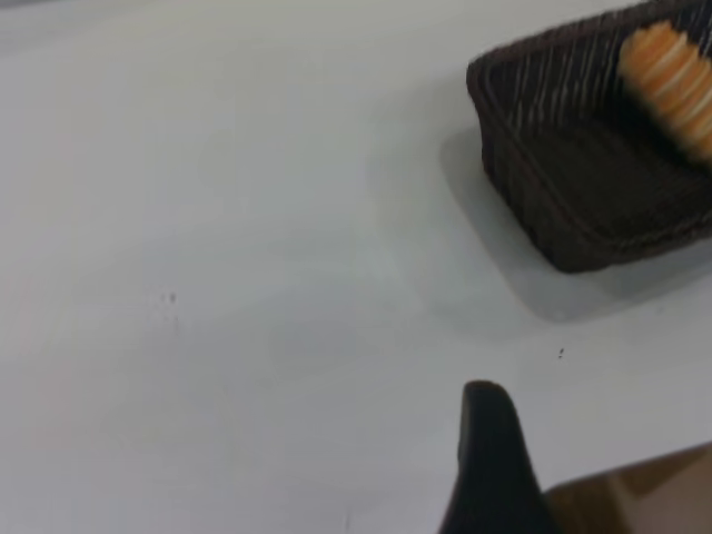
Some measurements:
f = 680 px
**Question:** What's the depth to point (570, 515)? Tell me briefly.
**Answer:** Somewhere near 453 mm.

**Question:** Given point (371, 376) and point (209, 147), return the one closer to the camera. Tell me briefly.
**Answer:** That would be point (371, 376).

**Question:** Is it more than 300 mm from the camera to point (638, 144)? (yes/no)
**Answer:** yes

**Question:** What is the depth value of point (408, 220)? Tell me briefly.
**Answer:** Around 559 mm.

